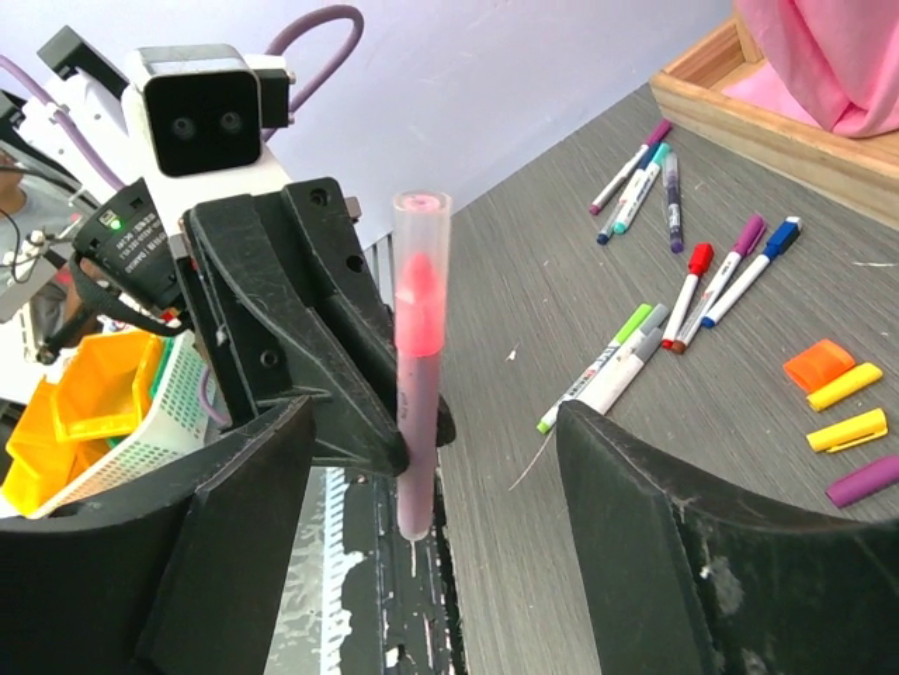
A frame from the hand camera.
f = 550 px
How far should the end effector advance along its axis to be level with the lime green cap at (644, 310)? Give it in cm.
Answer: 24.1 centimetres
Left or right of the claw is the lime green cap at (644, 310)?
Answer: Right
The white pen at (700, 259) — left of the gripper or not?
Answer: No
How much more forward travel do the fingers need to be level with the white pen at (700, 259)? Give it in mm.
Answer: 268 millimetres
